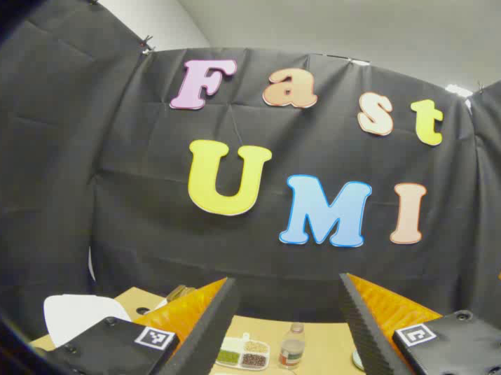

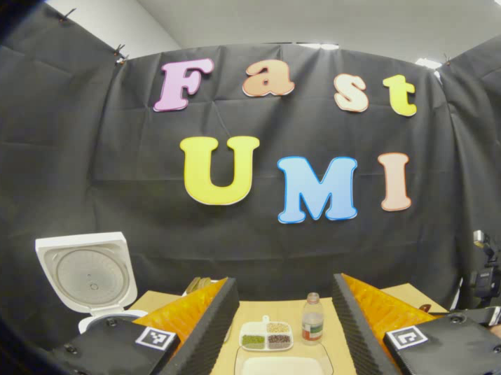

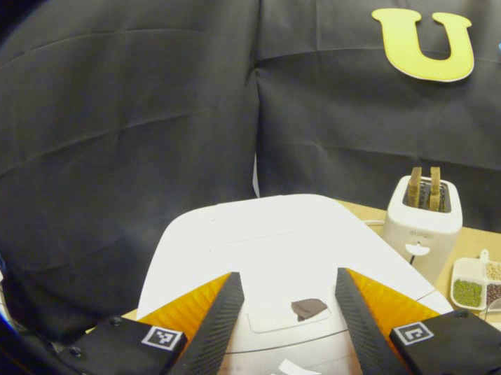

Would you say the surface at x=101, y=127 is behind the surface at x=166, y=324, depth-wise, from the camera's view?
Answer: Yes.
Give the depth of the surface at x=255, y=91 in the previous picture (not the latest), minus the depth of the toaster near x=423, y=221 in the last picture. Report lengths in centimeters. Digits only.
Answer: 67.9
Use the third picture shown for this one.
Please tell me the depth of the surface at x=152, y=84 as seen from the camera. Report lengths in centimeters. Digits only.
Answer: 61.6
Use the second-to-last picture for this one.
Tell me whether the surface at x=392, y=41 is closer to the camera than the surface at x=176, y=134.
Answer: No.
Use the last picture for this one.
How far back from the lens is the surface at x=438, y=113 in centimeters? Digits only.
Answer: 43.4
